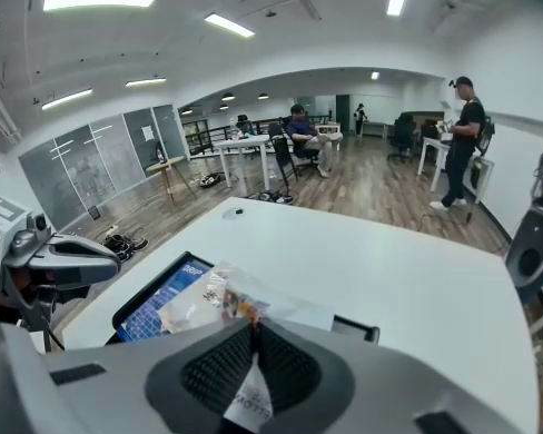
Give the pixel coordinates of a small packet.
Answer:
(247, 394)

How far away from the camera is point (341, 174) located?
2.844m

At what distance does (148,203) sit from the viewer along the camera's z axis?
276.0 centimetres

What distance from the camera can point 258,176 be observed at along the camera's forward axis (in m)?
3.090

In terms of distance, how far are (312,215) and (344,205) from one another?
1746 mm

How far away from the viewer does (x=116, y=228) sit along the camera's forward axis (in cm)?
204.7

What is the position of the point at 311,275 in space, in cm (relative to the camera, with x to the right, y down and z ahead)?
(6.5, 9.4, 26.1)

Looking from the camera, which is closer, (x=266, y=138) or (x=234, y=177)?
(x=266, y=138)

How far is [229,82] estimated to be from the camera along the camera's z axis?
3.838m

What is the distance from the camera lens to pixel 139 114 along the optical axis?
374.6cm

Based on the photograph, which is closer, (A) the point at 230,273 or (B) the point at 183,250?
(A) the point at 230,273

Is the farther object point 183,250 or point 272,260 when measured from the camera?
point 183,250

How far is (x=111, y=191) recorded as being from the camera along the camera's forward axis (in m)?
3.446

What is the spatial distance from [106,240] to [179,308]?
2489 mm

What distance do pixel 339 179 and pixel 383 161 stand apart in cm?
171.7

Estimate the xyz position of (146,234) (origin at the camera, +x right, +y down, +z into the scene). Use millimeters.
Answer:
(-1632, 195, 1852)

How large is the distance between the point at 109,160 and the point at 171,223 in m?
3.620

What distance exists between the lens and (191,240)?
14.83 inches
